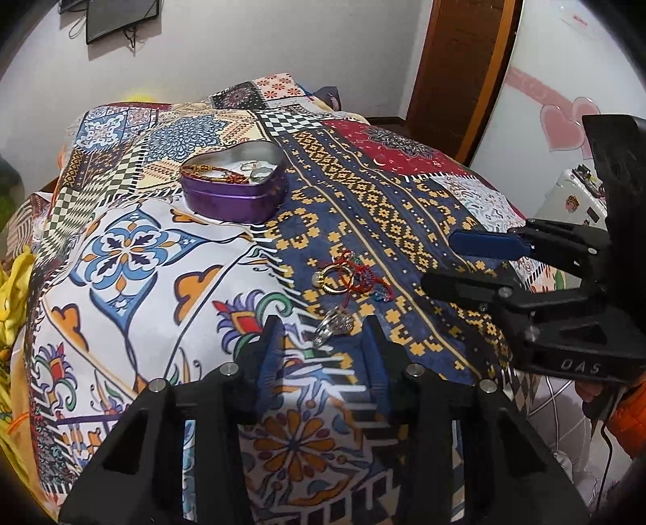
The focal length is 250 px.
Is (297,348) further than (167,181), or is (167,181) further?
(167,181)

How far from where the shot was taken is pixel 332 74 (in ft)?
4.406

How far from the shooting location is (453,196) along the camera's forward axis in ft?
0.722

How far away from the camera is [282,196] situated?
210 millimetres

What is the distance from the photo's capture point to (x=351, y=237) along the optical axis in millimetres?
178

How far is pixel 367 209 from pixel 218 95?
2.552ft

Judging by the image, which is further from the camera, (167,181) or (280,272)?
(167,181)

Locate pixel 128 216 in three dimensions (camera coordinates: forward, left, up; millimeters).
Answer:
(151, 157, 35)

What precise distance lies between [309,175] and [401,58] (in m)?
2.047

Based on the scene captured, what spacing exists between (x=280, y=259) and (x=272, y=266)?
0.011 metres

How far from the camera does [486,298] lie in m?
0.101

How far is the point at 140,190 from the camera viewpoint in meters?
0.202

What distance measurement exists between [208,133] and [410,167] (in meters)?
0.266

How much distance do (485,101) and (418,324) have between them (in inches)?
46.17

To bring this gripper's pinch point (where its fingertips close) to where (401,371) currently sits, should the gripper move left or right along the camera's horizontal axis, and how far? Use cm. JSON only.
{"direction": "right", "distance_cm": 2.7}

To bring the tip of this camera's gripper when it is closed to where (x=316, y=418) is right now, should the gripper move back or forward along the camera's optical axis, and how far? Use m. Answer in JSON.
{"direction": "back", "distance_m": 0.040}

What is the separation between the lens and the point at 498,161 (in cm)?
85.9

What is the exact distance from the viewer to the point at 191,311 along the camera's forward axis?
4.38 inches

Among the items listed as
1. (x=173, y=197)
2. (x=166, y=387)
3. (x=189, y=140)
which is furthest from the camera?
(x=189, y=140)

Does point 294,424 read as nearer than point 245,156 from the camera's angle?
Yes

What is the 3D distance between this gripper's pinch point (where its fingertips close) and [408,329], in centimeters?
5.0

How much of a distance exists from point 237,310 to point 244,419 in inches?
2.53

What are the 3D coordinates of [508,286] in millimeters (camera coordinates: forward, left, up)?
(96, -90, -13)

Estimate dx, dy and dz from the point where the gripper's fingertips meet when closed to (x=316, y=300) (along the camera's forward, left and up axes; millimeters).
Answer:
(16, 4, 11)

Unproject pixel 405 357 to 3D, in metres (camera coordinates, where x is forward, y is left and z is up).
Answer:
(0.085, -0.031, -0.037)

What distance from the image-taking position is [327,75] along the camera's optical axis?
1.334 metres

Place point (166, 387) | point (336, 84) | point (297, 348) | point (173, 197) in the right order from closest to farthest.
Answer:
point (166, 387)
point (297, 348)
point (173, 197)
point (336, 84)
